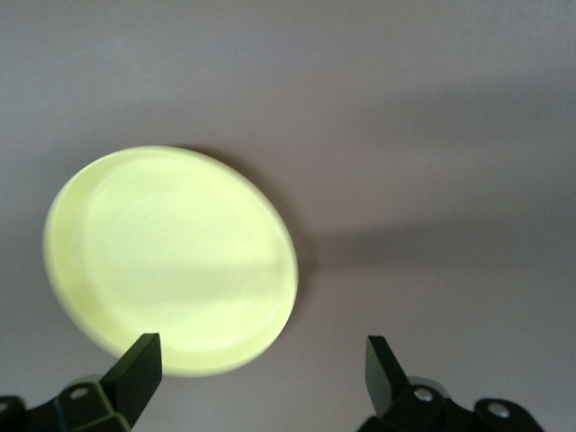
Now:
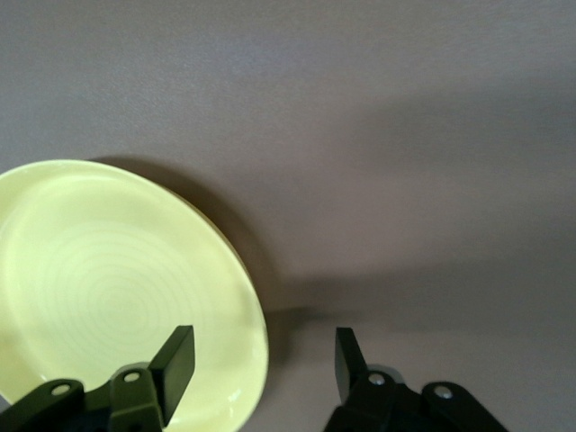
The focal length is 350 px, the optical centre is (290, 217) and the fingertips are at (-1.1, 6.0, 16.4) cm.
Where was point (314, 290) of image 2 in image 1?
[332, 241]
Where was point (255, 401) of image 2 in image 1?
[285, 323]
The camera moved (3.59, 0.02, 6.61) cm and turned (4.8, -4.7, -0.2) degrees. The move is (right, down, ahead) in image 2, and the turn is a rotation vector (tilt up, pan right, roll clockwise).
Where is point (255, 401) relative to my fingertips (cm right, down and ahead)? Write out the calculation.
Match in image 1: (285, 323)
Lens distortion: small
Without the rotation = (285, 323) rotated by (-4.8, 4.7, 0.2) degrees = (314, 356)
Parallax in x = 314 - 255 = 59 px
Pixels from centre = 314 - 290 = 24 px
Depth = (focal length * move right - pixels from centre * move ahead) / parallax = (350 * 3.59 - 24 * 6.61) / 59 = (1256.5 - 158.64) / 59 = 1097.86 / 59 = 18.6 cm
Right of the camera = (x - centre x) * depth / focal length = (255 - 290) * 18.6 / 350 = -1.9 cm
Down from the camera = (y - centre y) * depth / focal length = (401 - 217) * 18.6 / 350 = 9.8 cm
Offset = (right, down, depth) - fingertips = (-1.9, 9.8, 18.6) - (-1.1, 6.0, 16.4) = (-0.8, 3.8, 2.2) cm
Would the fingertips close on that exact spot? no
